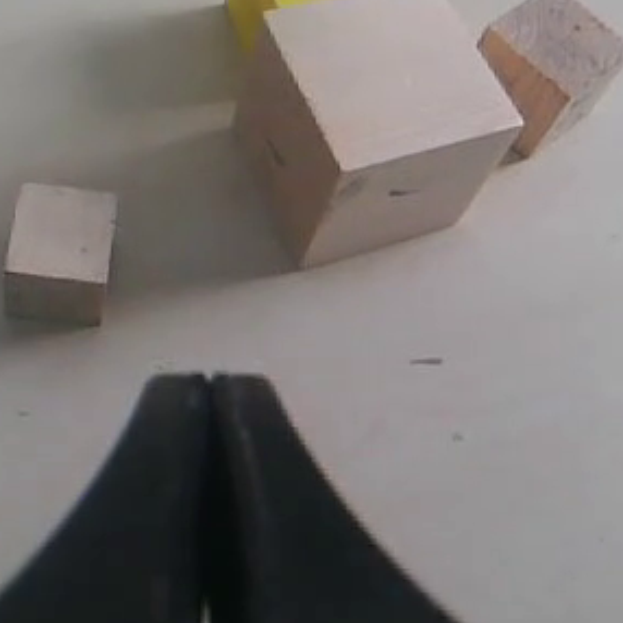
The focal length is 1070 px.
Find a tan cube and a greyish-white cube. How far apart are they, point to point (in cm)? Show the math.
Tan cube: at (377, 120), depth ≈ 40.3 cm
Greyish-white cube: at (64, 227), depth ≈ 40.7 cm
Gap in the image plane ≈ 12.5 cm
Depth gap = 40.7 − 40.3 = 0.4 cm
Total distance = √(gap in the image plane² + depth gap²) = √(12.5² + 0.4²) = 12.5 cm
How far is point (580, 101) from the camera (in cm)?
48.1
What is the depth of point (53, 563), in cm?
7.9
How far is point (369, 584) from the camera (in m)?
0.076
